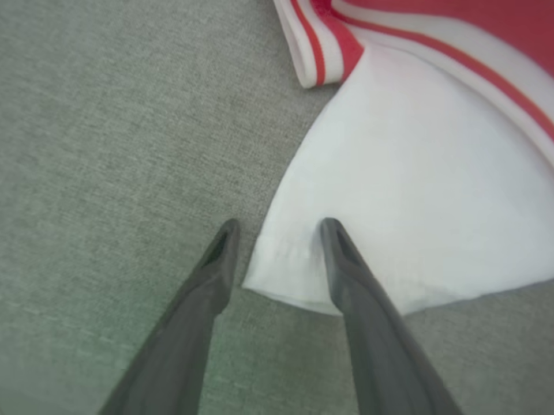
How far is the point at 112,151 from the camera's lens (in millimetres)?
97

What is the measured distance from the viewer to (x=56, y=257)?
0.088 meters

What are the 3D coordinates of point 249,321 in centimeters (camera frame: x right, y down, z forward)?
(-0.9, 3.9, 9.4)

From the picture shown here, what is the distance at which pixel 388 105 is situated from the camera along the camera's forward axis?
11.8 centimetres

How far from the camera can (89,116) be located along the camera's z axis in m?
0.098

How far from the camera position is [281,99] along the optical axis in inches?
4.63

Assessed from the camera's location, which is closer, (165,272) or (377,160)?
(165,272)

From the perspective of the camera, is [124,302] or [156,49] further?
[156,49]

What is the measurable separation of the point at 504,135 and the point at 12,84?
0.624ft

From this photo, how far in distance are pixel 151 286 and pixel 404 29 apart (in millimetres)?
134

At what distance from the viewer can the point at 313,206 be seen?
109mm

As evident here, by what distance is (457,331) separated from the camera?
103mm

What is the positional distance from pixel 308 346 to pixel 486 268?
80mm

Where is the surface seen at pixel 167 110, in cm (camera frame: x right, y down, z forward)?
(-4.1, -3.6, 10.5)

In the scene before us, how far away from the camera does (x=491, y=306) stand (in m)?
0.107

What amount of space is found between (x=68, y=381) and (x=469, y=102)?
0.596 ft

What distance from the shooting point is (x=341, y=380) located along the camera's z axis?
0.095 m

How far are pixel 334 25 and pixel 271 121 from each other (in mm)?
45

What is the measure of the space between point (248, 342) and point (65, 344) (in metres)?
0.059

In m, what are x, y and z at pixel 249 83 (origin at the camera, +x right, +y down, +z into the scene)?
(-0.011, -0.051, 0.116)
